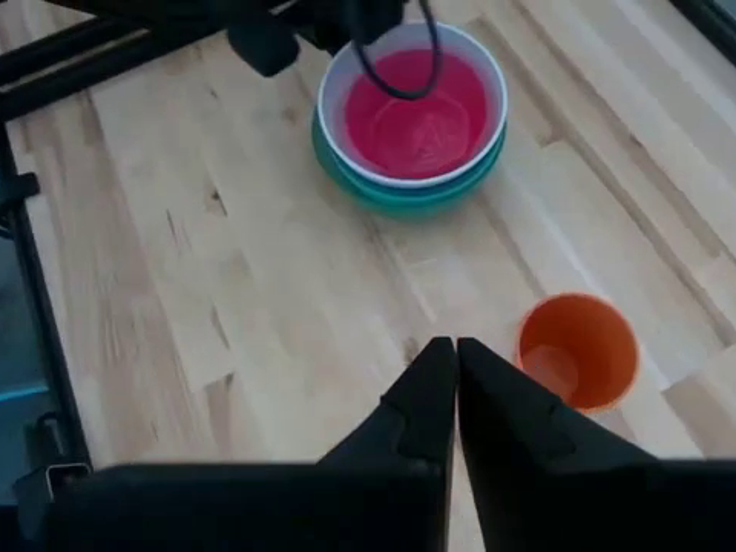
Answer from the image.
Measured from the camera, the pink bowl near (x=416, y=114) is 47 centimeters away.
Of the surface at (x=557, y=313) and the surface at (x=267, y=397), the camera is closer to the surface at (x=557, y=313).
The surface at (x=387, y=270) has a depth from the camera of 46 centimeters.
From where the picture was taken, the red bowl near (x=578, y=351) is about 37 centimeters away.
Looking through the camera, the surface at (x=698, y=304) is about 41 centimeters away.
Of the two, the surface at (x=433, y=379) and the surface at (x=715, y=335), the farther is the surface at (x=715, y=335).
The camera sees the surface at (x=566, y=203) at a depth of 46 centimeters.
